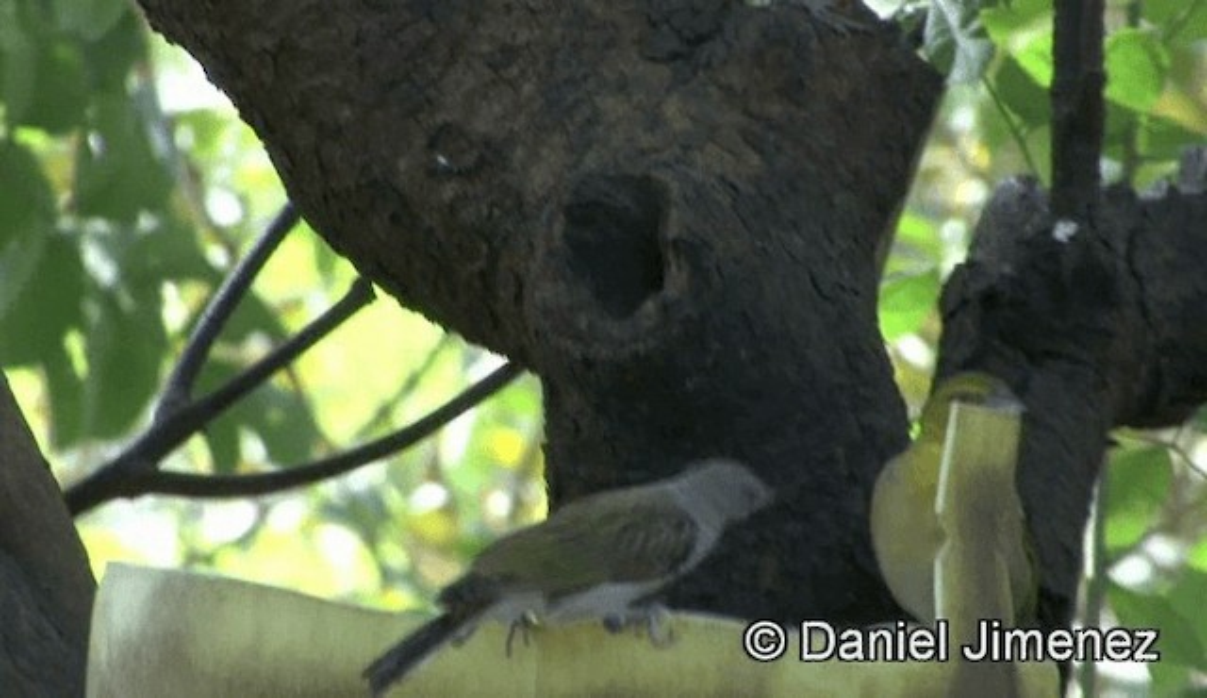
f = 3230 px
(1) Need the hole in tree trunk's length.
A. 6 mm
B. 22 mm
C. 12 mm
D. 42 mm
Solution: D
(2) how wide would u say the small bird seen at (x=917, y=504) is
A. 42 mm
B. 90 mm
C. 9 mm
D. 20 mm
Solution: A
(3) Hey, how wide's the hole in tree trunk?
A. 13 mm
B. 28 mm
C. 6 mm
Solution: B
